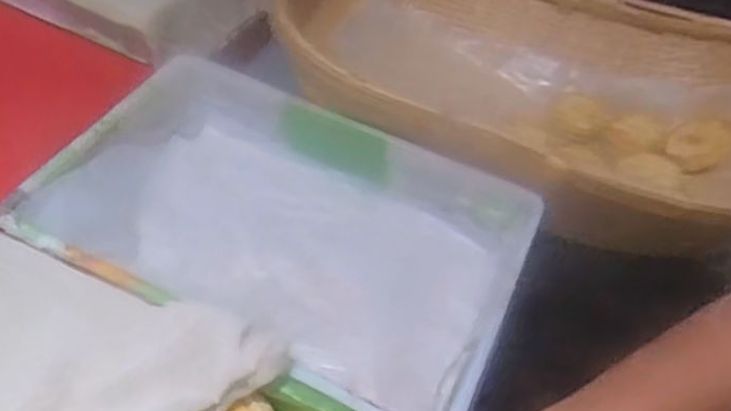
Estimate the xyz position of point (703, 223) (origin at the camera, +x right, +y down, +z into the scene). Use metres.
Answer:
(0.416, 0.025, 0.852)

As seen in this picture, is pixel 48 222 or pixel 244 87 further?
pixel 244 87

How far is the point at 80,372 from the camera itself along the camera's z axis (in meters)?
0.614

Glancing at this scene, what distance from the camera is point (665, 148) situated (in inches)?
44.21

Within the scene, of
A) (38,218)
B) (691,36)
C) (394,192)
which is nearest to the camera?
(38,218)

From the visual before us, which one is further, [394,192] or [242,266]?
[394,192]

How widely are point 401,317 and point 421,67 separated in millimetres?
609

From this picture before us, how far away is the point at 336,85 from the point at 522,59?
1.628 ft

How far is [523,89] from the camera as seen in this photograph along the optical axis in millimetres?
1254

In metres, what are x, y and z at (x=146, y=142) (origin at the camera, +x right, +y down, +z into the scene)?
(-0.352, -0.102, 0.988)

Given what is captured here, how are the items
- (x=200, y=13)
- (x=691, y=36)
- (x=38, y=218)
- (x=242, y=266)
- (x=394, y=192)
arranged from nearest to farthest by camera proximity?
(x=38, y=218) → (x=242, y=266) → (x=394, y=192) → (x=691, y=36) → (x=200, y=13)

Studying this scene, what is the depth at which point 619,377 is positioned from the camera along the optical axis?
491 mm

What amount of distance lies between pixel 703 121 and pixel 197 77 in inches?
32.43

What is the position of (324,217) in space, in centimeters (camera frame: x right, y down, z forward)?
(-6.3, 1.9, 94.8)

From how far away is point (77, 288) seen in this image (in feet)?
2.213

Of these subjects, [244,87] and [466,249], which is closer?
[466,249]

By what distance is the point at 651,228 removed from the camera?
882 millimetres

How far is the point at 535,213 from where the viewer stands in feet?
2.961

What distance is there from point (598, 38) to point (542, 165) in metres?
0.446

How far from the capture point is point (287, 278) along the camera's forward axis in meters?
0.857

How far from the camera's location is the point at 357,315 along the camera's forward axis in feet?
2.766

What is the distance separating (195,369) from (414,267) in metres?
0.383

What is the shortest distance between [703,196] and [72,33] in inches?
49.66
